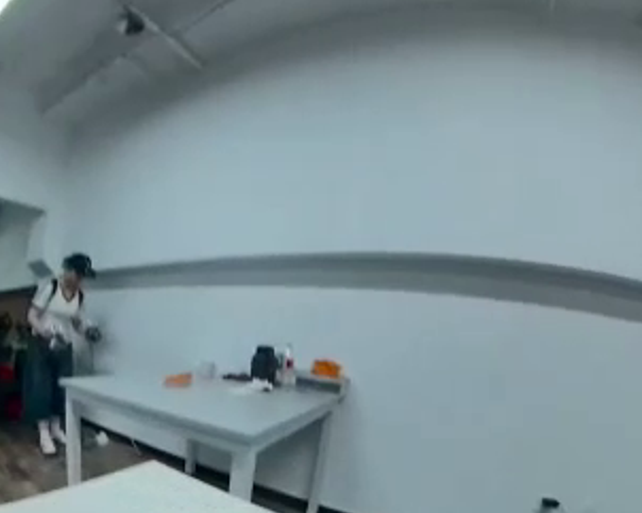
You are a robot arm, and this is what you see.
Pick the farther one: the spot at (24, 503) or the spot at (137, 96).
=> the spot at (137, 96)
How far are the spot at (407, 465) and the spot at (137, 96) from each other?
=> approximately 3.42m
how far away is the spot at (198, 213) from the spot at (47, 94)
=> approximately 2.25m
